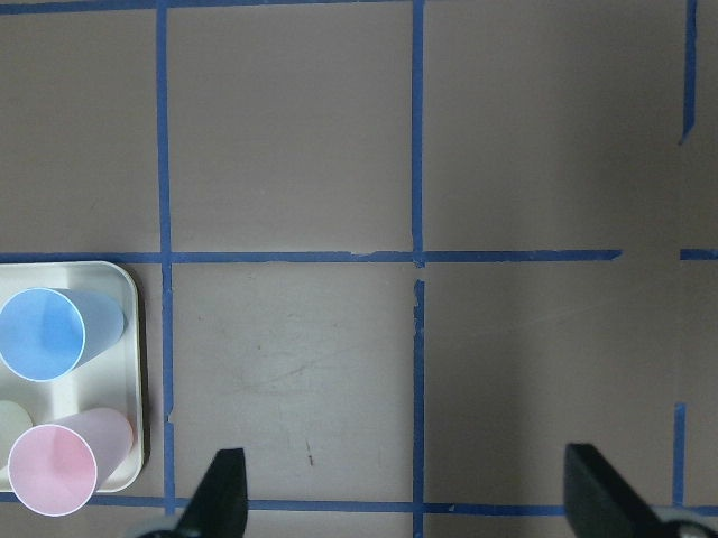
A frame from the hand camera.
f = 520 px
Operator: depth of the surface at (x=214, y=209)
Use inches. Digits only.
Robot: 19.6
Operator: Tell me the distance from the viewpoint to the surface at (x=569, y=206). Use inches. Digits only.
Robot: 18.8
Operator: Need depth of the surface at (x=605, y=385) from the camera. Use inches. Digits only.
Robot: 19.0
Operator: Range to the surface at (x=221, y=26) (inches)? Digits only.
Robot: 19.2
Operator: How far from the camera would you say the surface at (x=182, y=250) is (inches)? Digits only.
Robot: 19.7
